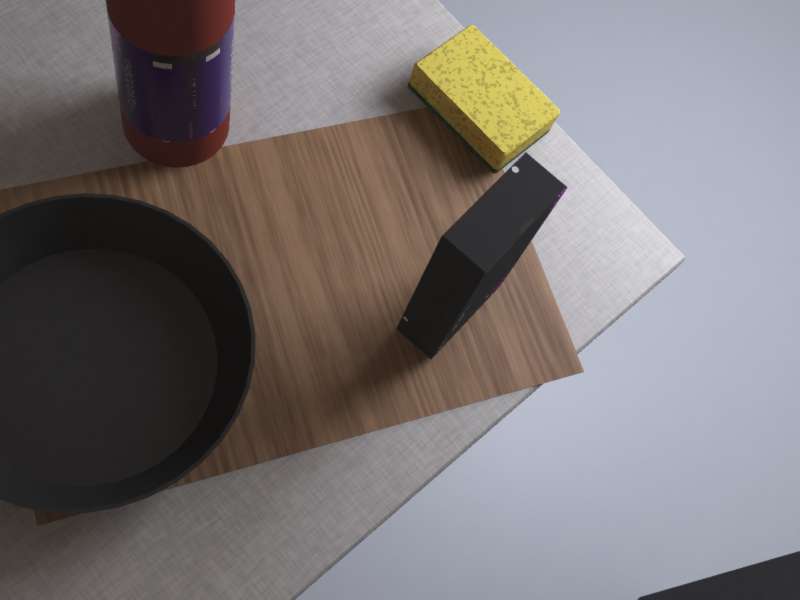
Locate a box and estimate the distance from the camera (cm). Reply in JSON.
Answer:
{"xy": [479, 253], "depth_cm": 66.7}

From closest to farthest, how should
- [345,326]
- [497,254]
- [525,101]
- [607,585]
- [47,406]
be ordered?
[497,254] < [47,406] < [345,326] < [525,101] < [607,585]

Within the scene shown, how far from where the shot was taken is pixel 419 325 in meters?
0.79

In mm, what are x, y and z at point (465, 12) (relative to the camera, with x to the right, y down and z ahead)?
(113, -496, 1776)

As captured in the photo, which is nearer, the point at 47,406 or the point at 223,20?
the point at 223,20

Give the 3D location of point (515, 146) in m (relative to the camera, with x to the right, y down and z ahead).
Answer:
(0.098, -0.130, 0.871)

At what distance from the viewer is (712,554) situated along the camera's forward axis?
1.49 metres

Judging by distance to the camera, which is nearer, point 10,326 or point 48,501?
point 48,501

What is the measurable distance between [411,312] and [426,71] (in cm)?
22.9

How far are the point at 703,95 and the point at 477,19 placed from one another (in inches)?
16.41

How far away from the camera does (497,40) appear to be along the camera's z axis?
1.77m

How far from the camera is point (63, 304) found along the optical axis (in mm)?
781

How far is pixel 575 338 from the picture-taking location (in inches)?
33.52

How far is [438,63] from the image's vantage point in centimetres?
88.8

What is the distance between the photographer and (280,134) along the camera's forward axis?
875mm

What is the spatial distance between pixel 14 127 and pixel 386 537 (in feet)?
2.62

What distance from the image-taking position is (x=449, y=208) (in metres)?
0.88

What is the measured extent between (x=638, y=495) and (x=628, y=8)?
87.8cm
